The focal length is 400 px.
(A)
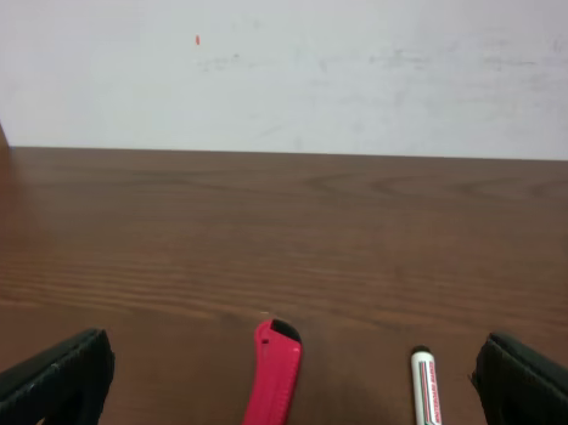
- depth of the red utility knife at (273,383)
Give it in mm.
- 267 mm
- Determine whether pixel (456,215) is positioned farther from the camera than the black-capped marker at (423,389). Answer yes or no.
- yes
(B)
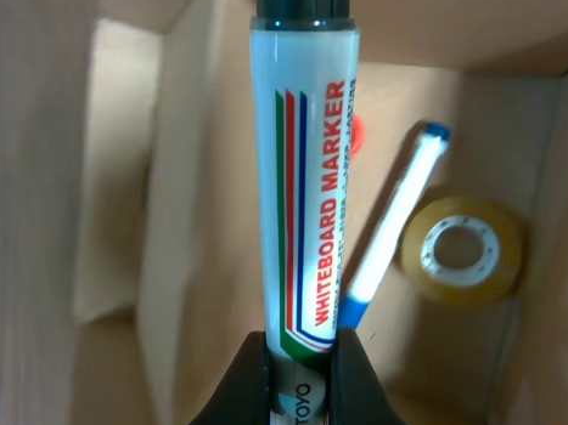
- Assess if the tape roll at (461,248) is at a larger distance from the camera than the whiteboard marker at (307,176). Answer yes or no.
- yes
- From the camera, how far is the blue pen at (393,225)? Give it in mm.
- 209 mm
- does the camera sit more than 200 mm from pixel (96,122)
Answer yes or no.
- yes
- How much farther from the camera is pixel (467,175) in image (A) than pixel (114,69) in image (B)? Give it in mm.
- 280 mm
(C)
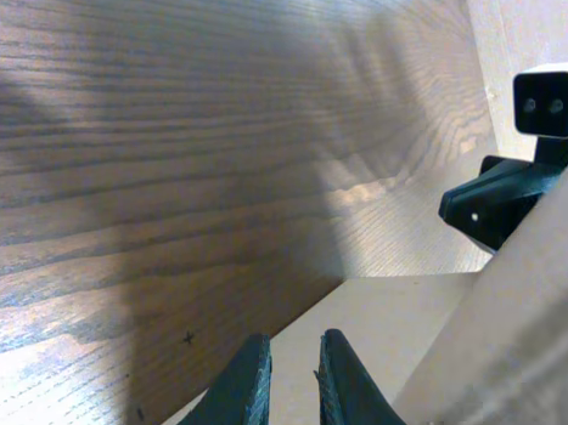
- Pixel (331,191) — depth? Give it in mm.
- 315 mm
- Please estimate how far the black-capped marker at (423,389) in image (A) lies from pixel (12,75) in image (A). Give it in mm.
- 701 mm
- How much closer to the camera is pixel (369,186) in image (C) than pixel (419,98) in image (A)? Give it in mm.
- 185 mm
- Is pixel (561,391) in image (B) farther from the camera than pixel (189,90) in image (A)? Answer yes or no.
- no
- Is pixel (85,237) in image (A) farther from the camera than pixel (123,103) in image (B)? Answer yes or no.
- yes
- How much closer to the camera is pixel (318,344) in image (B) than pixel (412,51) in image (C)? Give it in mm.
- 430 mm
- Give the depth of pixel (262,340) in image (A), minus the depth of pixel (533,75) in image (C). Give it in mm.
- 59 mm
